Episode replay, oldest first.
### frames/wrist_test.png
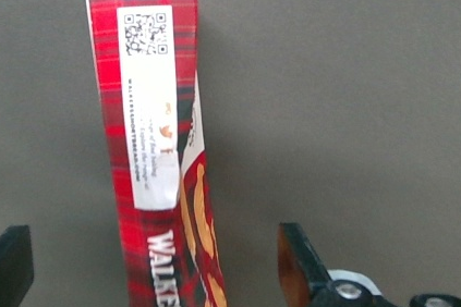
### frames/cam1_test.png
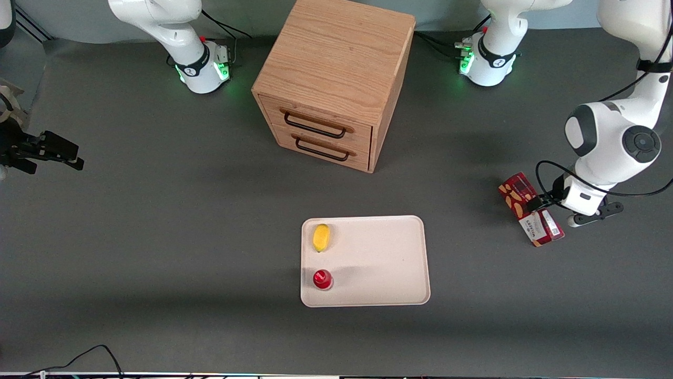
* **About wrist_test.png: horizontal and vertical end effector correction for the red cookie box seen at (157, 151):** Right by 0.003 meters / up by 0.032 meters
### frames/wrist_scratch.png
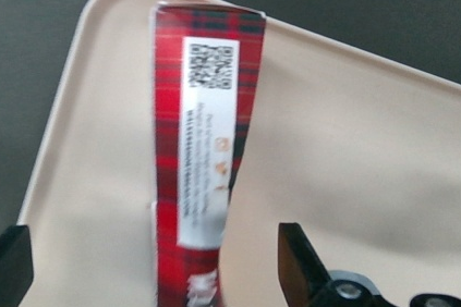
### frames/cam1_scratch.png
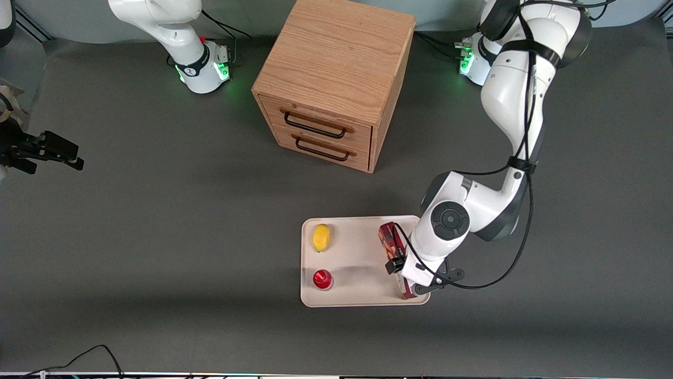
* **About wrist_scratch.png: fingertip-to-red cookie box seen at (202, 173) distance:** 0.040 meters
